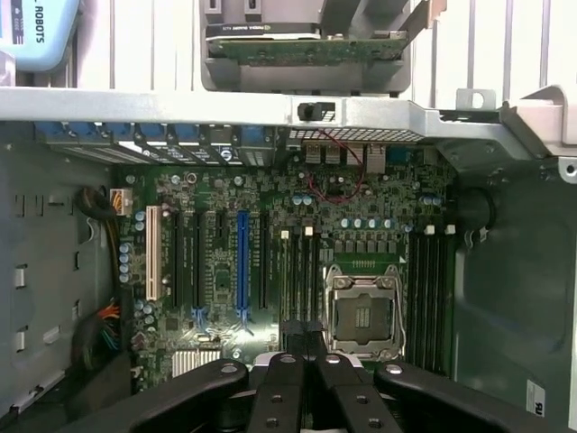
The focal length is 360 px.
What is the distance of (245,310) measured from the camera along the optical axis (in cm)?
33.5

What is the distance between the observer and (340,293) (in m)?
0.339

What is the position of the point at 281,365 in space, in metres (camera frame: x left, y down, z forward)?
(0.002, 0.043, 0.104)

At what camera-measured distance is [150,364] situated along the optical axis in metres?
0.340

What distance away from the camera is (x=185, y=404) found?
0.084 metres

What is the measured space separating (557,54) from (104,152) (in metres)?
0.451

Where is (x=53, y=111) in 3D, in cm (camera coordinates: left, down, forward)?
(12.1, -5.6, 18.1)

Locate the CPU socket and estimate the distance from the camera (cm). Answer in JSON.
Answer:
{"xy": [363, 312], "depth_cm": 34.6}

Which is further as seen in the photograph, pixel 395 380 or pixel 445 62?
pixel 445 62

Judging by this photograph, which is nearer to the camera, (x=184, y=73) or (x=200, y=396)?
(x=200, y=396)

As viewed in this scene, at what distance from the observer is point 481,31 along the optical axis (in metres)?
0.372

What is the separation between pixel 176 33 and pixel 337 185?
22.1cm

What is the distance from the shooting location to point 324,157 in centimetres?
33.0

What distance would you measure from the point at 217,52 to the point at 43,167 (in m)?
0.167

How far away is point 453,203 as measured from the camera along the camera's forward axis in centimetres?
35.0

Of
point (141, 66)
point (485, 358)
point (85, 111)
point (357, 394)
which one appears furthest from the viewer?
point (141, 66)

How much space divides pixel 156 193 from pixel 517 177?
0.996 feet

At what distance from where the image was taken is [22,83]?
33.6cm
